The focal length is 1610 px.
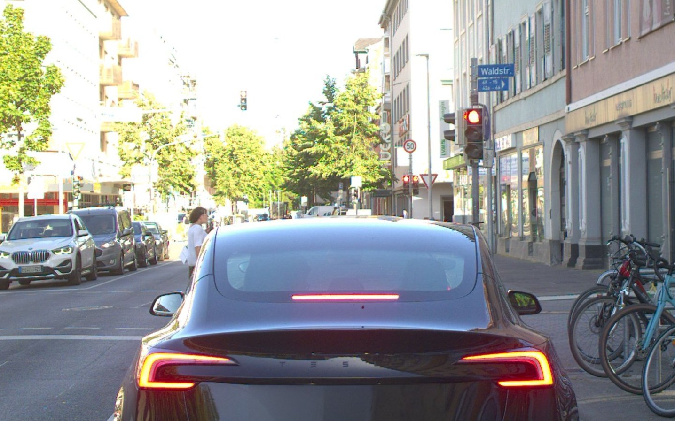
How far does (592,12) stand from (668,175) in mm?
7768

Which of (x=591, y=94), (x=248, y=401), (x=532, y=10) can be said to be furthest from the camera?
(x=532, y=10)

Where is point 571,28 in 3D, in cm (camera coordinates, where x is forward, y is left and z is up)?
(4202, -609, 471)

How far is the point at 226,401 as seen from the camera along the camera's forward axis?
5.73m

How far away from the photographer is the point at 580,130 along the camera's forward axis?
4056cm

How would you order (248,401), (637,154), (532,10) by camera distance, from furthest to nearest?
(532,10) > (637,154) > (248,401)

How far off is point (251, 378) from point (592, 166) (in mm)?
33882

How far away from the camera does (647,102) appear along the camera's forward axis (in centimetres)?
3171

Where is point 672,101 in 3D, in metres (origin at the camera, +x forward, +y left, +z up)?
(29.60, -6.15, 1.99)

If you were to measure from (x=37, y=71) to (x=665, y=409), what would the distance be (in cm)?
4288

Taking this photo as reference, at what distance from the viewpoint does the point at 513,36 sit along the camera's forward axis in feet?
175

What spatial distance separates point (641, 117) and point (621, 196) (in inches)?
213

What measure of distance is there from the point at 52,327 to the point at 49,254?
13794mm

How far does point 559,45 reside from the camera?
43.2 meters

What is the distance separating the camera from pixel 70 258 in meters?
34.5

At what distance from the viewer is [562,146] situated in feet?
142

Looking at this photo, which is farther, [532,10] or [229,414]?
[532,10]

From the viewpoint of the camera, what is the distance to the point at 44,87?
5197 centimetres

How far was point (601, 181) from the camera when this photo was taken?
37.3 metres

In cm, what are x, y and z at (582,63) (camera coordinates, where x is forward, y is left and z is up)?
(3943, -600, 358)

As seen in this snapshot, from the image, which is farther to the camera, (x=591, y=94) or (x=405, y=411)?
(x=591, y=94)

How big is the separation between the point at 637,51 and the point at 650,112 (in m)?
1.96

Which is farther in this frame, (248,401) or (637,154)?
(637,154)
